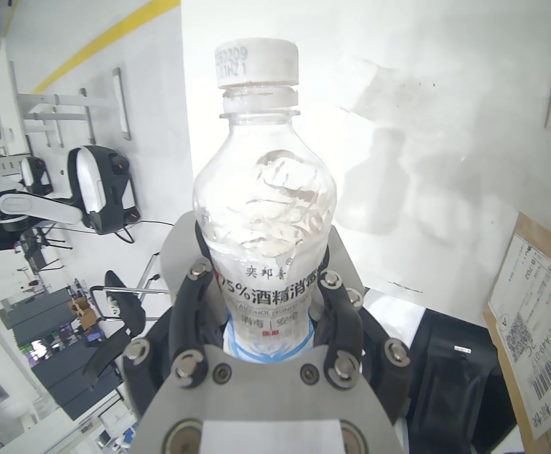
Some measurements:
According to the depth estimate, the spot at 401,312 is 51.5 centimeters from the camera.
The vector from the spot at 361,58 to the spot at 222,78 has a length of 20.1 centimeters.
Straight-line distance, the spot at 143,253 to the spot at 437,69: 226.5 centimeters.
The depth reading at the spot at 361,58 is 19.3 centimeters.
